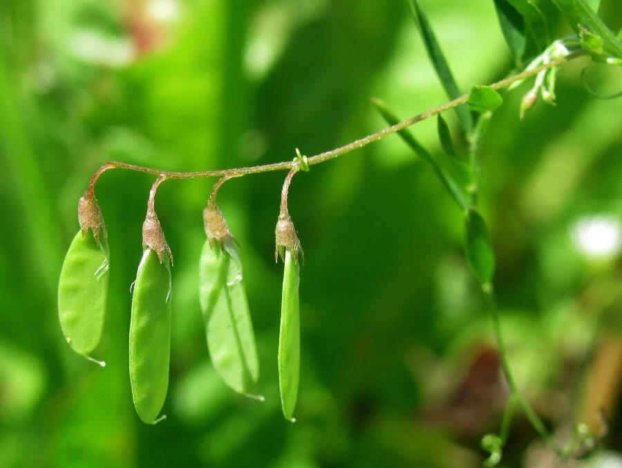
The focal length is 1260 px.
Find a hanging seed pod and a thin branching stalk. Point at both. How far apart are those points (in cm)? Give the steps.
Hanging seed pod: at (289, 307), depth ≈ 9.0 cm
Thin branching stalk: at (325, 154), depth ≈ 9.0 cm
Gap across the image ≈ 1.1 cm
Depth gap = 9.0 − 9.0 = 0.0 cm
Straight-line distance = √(gap across the image² + depth gap²) = √(1.1² + 0.0²) = 1.1 cm
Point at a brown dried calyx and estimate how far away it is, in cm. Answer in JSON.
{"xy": [155, 237], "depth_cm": 9.3}
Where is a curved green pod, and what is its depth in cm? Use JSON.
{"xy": [150, 336], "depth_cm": 9.2}
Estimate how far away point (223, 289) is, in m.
0.098
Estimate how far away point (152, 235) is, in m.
0.093
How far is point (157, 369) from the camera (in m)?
0.093
